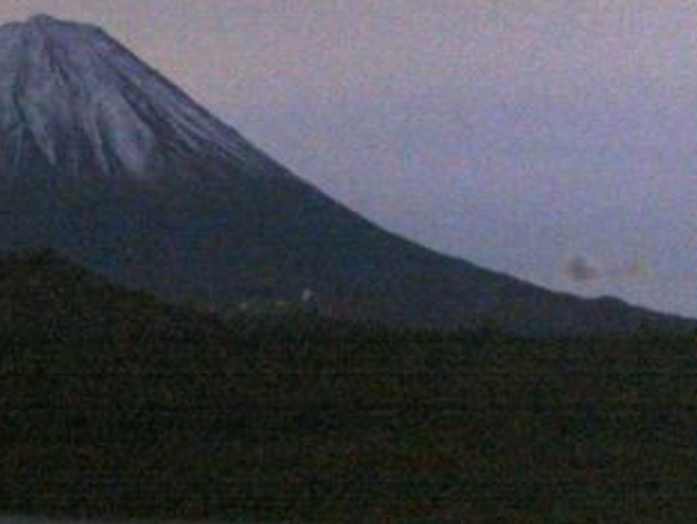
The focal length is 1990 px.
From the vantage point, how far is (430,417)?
5797cm

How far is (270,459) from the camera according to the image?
53919mm

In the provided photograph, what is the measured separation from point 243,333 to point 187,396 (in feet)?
31.7

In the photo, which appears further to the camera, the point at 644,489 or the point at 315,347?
the point at 315,347

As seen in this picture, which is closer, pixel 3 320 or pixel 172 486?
pixel 172 486

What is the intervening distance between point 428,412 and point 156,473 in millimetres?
9902

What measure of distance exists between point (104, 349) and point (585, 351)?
49.0ft

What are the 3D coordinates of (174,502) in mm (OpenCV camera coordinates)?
(-4326, 5979, 49436)

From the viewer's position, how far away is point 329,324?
240 feet

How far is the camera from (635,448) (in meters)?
52.5

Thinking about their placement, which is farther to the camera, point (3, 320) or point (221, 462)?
point (3, 320)

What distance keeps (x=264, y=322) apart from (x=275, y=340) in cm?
1194

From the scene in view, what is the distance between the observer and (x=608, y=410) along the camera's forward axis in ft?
184

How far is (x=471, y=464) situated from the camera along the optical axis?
172 feet

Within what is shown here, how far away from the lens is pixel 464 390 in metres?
58.4

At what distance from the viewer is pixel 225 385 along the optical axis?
200 feet

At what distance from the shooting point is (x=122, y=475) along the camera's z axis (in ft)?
169

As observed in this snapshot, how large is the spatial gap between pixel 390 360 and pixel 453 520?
13522 millimetres

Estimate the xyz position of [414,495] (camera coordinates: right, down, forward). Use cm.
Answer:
(166, 586, 5027)

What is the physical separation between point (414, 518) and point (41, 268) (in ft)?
93.0

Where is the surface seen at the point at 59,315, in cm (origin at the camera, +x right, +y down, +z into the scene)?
(-981, 184, 6736)
